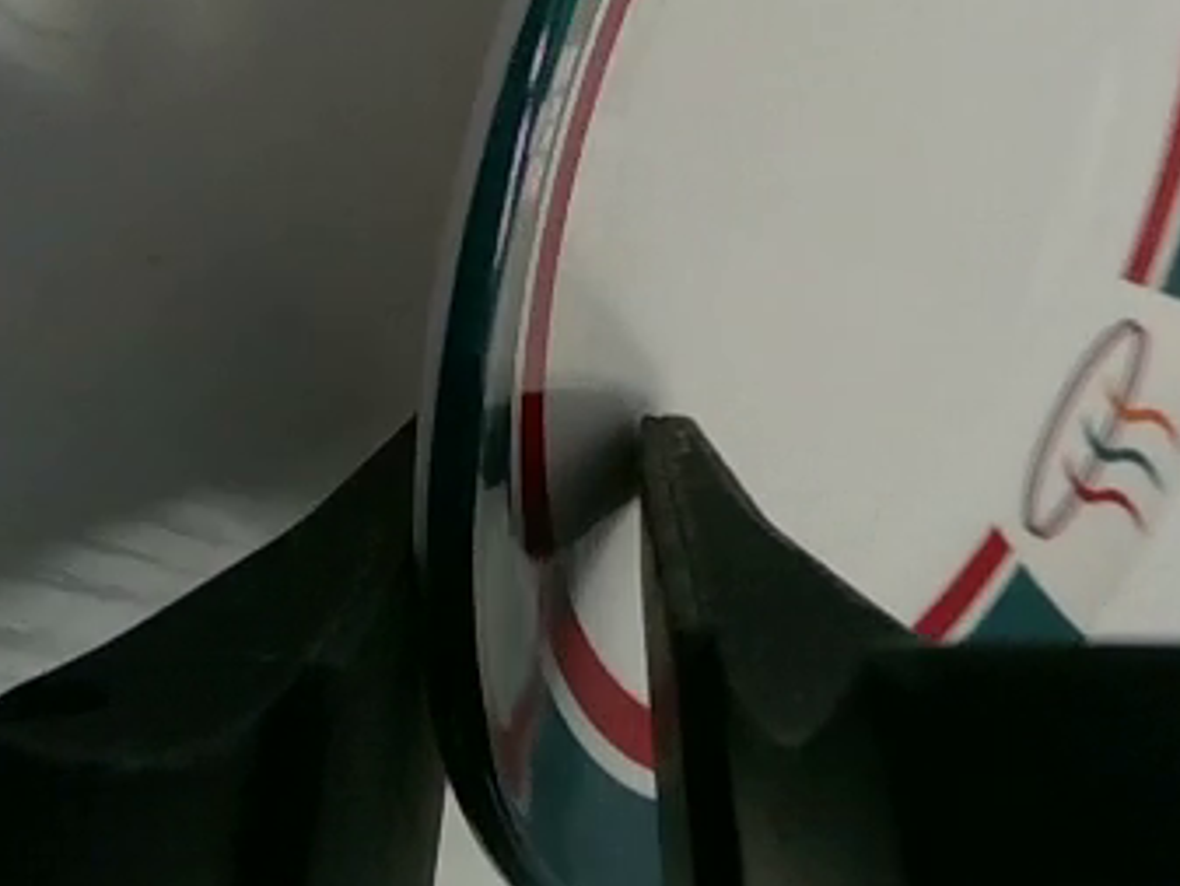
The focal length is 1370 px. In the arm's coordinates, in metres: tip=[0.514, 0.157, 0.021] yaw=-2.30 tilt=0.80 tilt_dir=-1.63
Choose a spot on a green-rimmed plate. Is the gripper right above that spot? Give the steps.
Green-rimmed plate: pixel (943, 26)
Going straight down, the gripper lands at: (551, 438)
Gap right in the picture ≈ 0.067 m
Gap up in the picture ≈ 0.034 m
Picture right, in the arm's axes = (cos(yaw), sin(yaw)) = (cos(-2.30), sin(-2.30)) = (-0.666, -0.746)
Picture up, in the arm's axes = (-sin(yaw), cos(yaw)) = (0.746, -0.666)
Move = gap right × picture right + gap up × picture up = 0.067 × (-0.666, -0.746) + 0.034 × (0.746, -0.666) = (-0.019, -0.073) m
Goal = tip + move = (0.514, 0.157) + (-0.019, -0.073) = (0.495, 0.084) m
Distance to move = √((-0.019)² + (-0.073)²) = 0.075 m
Lined up (within 0.02 m)? 0.075 ≥ 0.02, so no
